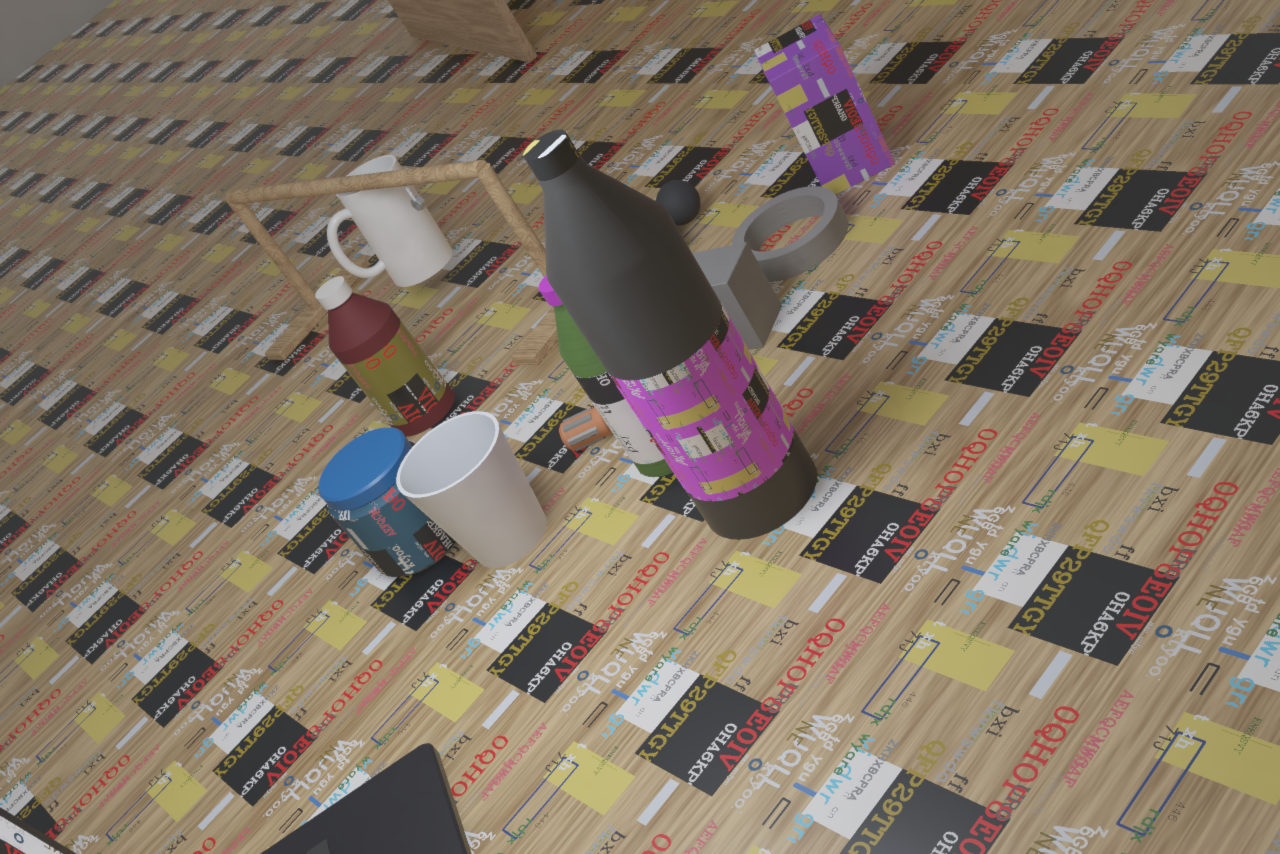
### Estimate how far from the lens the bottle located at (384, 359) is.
133 cm.

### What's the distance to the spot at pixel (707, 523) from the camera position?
107 cm.

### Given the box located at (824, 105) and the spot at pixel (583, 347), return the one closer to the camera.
The spot at pixel (583, 347).

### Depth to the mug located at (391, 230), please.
149 cm.

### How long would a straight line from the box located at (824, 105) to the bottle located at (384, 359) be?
44 cm.

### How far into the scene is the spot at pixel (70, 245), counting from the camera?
236 cm.

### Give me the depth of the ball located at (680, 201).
140 cm.

